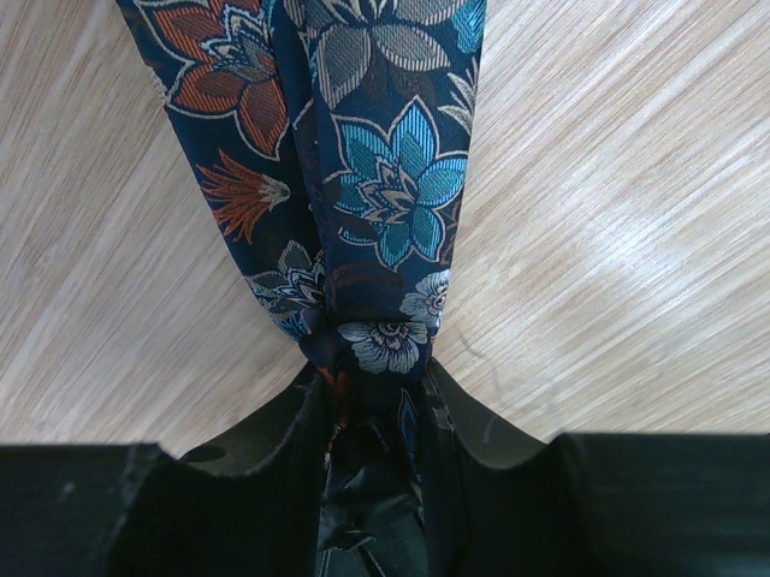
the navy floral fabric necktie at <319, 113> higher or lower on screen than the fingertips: higher
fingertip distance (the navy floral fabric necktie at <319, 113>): 3.2 in
